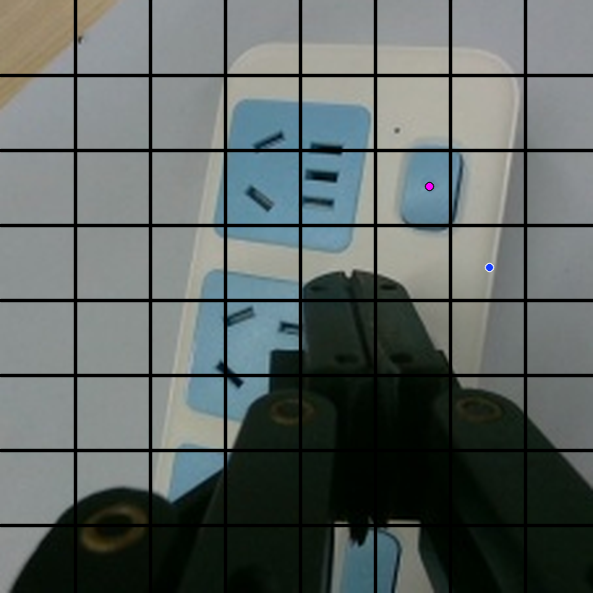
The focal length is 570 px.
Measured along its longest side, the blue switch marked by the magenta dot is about 1.9 cm.
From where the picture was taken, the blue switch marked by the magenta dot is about 12.4 cm away.
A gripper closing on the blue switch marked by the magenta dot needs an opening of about 1.2 cm.
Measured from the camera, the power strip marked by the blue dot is 12.0 cm away.
